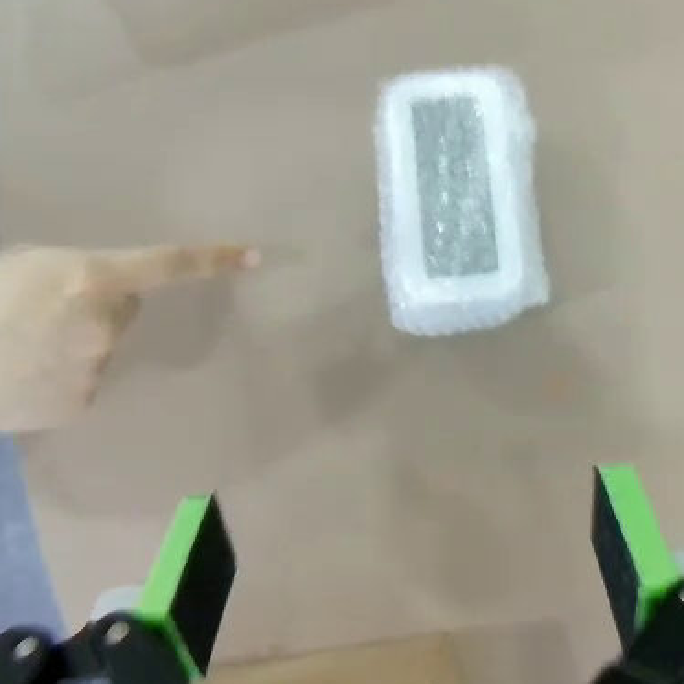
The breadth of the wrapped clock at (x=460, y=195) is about 87 millimetres.
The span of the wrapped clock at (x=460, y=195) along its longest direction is 153 millimetres.
